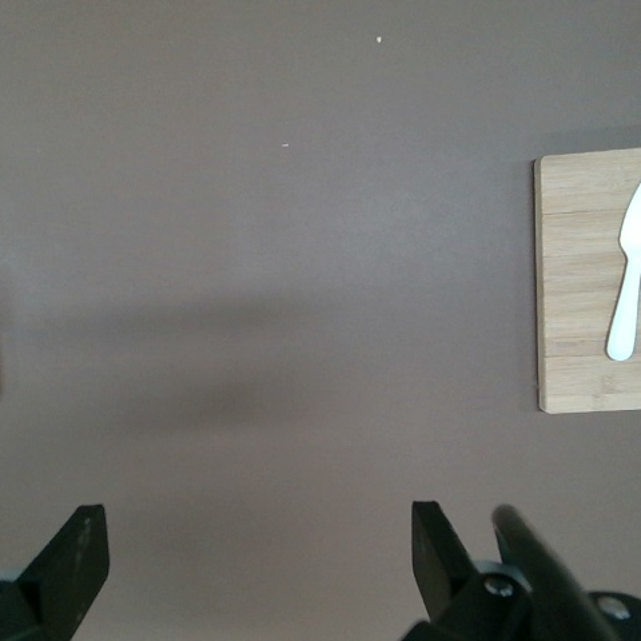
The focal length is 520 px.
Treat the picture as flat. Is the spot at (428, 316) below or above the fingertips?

above

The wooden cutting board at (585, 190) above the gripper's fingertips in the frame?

yes

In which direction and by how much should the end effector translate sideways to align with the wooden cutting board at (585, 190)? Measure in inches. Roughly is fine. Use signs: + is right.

+11

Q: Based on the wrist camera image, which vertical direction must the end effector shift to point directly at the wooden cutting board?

up

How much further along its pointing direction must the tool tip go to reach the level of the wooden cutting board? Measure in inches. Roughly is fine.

12

